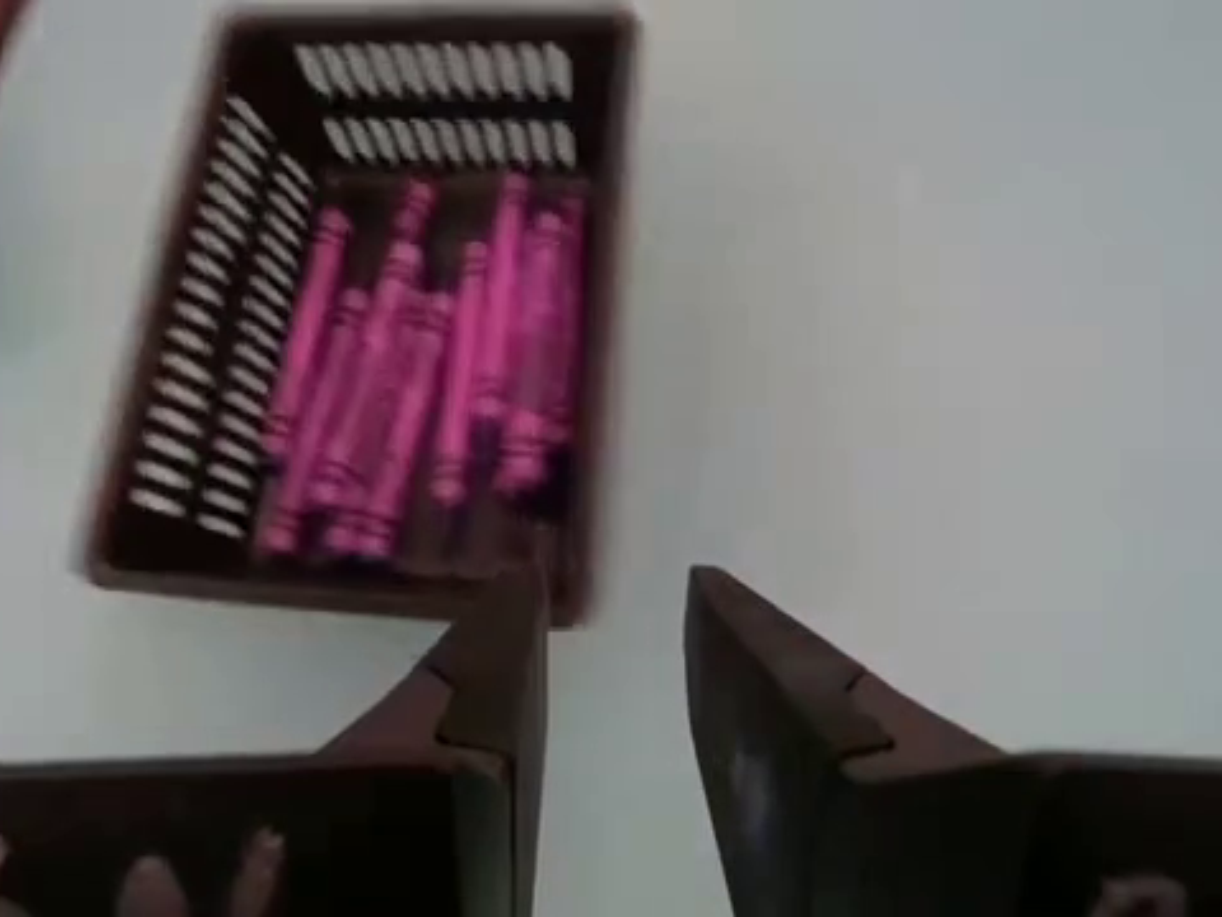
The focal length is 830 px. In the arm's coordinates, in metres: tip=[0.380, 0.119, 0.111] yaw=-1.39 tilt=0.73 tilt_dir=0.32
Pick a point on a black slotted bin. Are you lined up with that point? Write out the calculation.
Black slotted bin: pixel (370, 98)
Spot straight below the gripper: (637, 693)
Offset right in the image ≈ -0.070 m
Offset up in the image ≈ 0.162 m
Image right, in the arm's axes = (cos(yaw), sin(yaw)) = (cos(-1.39), sin(-1.39)) = (0.180, -0.984)
Image up, in the arm's axes = (-sin(yaw), cos(yaw)) = (0.984, 0.180)
Move = offset right · image right + offset up · image up = -0.070 · (0.180, -0.984) + 0.162 · (0.984, 0.180) = (0.147, 0.098) m
Goal = tip + move = (0.380, 0.119) + (0.147, 0.098) = (0.527, 0.217) m
Length of the move = √(0.147² + 0.098²) = 0.177 m
Lined up (within 0.02 m)? 0.177 ≥ 0.02, so no
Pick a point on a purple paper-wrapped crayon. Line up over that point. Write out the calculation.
Purple paper-wrapped crayon: pixel (314, 304)
Spot straight below the gripper: (637, 693)
Offset right in the image ≈ -0.090 m
Offset up in the image ≈ 0.109 m
Image right, in the arm's axes = (cos(yaw), sin(yaw)) = (cos(-1.39), sin(-1.39)) = (0.180, -0.984)
Image up, in the arm's axes = (-sin(yaw), cos(yaw)) = (0.984, 0.180)
Move = offset right · image right + offset up · image up = -0.090 · (0.180, -0.984) + 0.109 · (0.984, 0.180) = (0.091, 0.108) m
Goal = tip + move = (0.380, 0.119) + (0.091, 0.108) = (0.471, 0.227) m
Length of the move = √(0.091² + 0.108²) = 0.141 m
Lined up before the move (within 0.02 m)? 0.141 ≥ 0.02, so no
